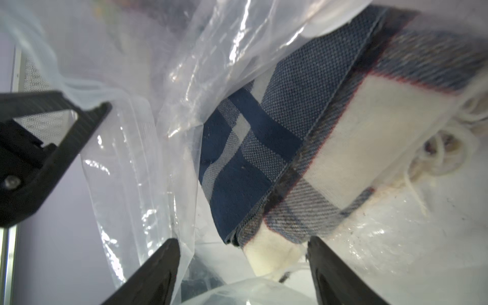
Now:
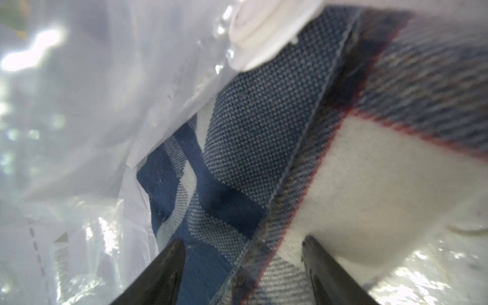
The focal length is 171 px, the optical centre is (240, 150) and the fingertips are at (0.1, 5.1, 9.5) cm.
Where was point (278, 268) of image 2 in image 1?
[301, 187]
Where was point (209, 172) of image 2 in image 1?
[265, 114]
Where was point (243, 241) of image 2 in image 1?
[283, 164]
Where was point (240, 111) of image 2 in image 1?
[295, 72]
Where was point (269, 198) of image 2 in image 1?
[307, 133]
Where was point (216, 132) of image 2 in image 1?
[275, 86]
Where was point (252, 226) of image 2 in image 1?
[291, 153]
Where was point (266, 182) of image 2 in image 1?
[306, 121]
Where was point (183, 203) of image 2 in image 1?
[234, 145]
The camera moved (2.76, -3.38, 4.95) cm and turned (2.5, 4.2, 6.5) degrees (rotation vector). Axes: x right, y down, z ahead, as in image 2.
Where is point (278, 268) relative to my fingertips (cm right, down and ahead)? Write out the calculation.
In image 1: (301, 187)
Lens distortion: small
With the camera's turn undone = (301, 187) rotated by (-2.5, -4.2, -6.5) degrees = (292, 188)
Disparity in y = 188 - 268 = -80 px
Pixels from centre = 188 - 150 = 38 px
Depth = (focal length × move down - pixels from centre × move ahead) / disparity = (171 × (-3.38) - 38 × 4.95) / (-80) = (-577.98 - 188.1) / (-80) = -766.08 / (-80) = 9.6 cm
Right of the camera ≈ 2.1 cm
Down from the camera ≈ 6.2 cm
Offset = (right, down, depth) - fingertips = (2.1, 6.2, 9.6) - (0.1, 5.1, 9.5) = (2.0, 1.1, 0.1) cm
Between the fingers? maybe
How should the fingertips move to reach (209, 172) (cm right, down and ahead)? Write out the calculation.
In image 1: (265, 114)
Lens distortion: small, but non-square pixels can throw off triangulation
Depth by eye ≈ 10.2 cm
Right of the camera = (x - centre x) × depth / focal length = (209 - 240) × 10.2 / 171 = -1.8 cm
Down from the camera = (y - centre y) × depth / focal length = (172 - 150) × 10.2 / 171 = 1.3 cm
Offset = (right, down, depth) - fingertips = (-1.8, 1.3, 10.2) - (0.1, 5.1, 9.5) = (-1.9, -3.8, 0.7) cm
Between the fingers? no
